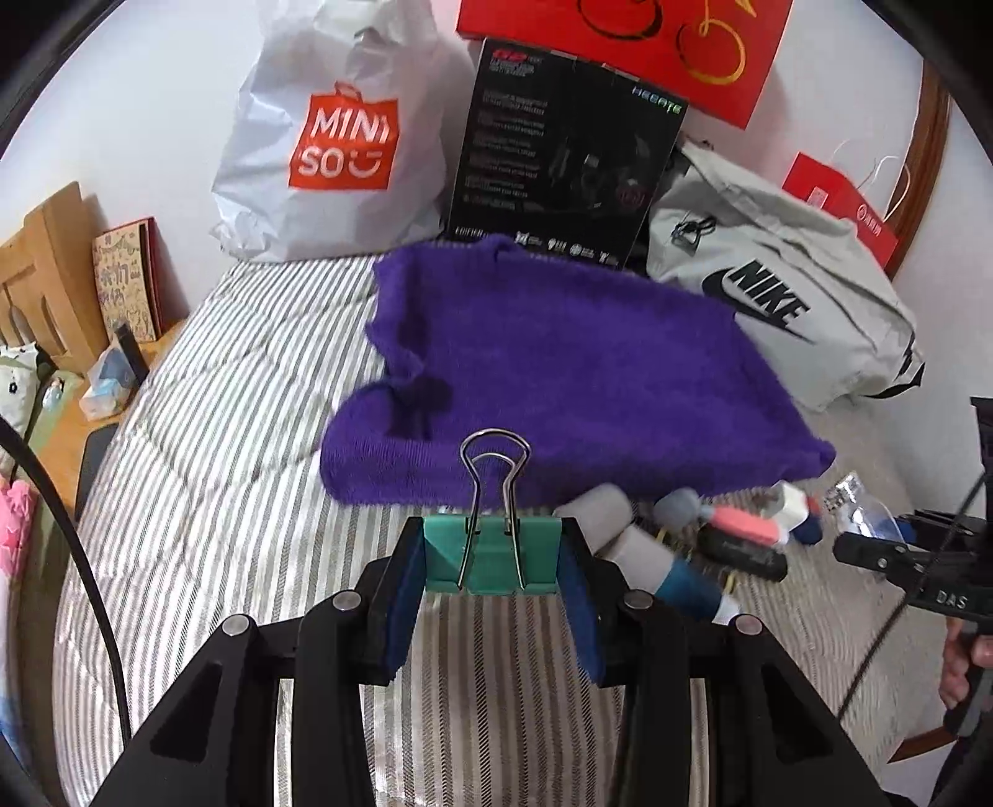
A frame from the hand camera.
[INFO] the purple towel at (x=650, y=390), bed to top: 39 millimeters.
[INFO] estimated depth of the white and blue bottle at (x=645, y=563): 151 millimeters.
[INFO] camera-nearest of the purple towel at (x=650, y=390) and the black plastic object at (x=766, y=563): The black plastic object.
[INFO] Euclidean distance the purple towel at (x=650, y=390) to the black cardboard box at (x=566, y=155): 242 millimeters.
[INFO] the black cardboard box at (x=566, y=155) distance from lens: 293 millimeters.
